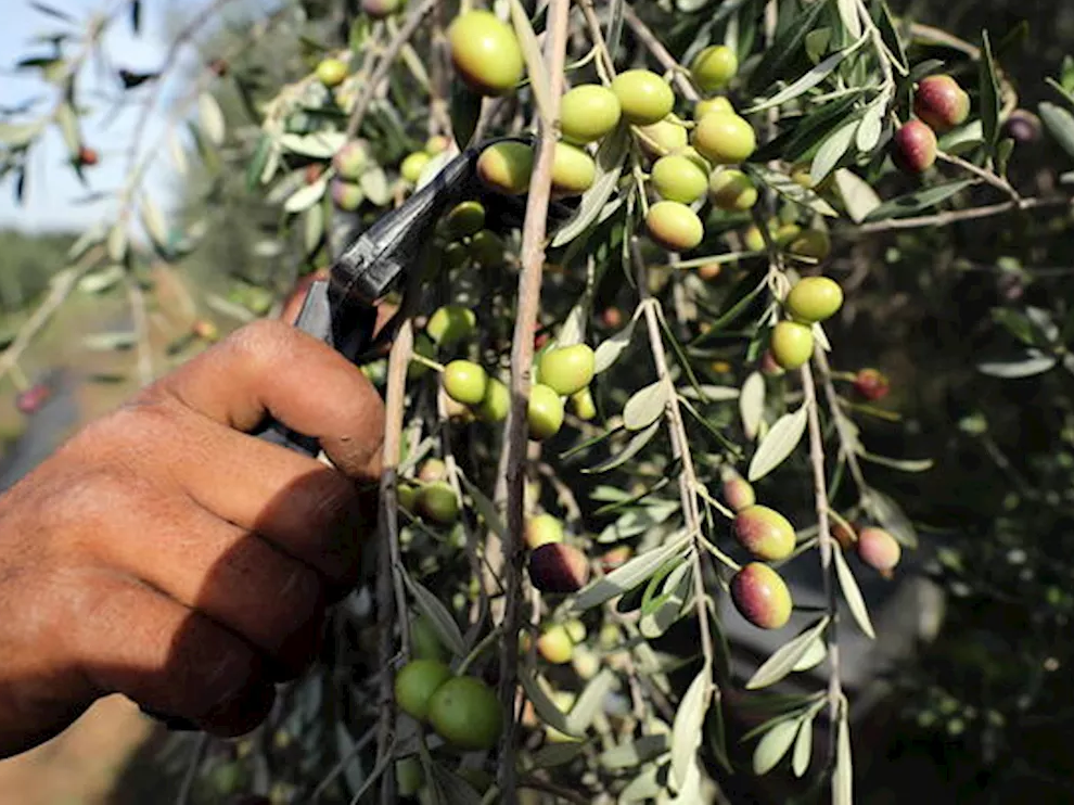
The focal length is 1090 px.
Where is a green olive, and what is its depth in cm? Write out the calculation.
Location: (486, 52)
Edge pixels: (464, 14), (507, 91)
Size in pixels = √((507 - 464)² + (91 - 14)²) = 88 px
Physical size ≈ 2.1 cm
Distance = focal length · physical size / size in pixels = 1090 · 2.1 / 88 = 26.0 cm
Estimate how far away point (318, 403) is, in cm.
36.0
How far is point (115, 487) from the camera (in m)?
0.337
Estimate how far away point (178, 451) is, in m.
0.352
